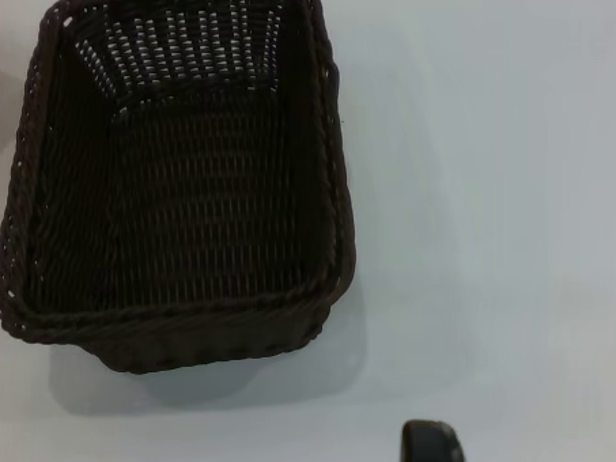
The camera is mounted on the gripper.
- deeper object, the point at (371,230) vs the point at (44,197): The point at (371,230).
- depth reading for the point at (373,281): 542 mm.
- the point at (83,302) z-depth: 503 mm.
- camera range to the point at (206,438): 484 mm.
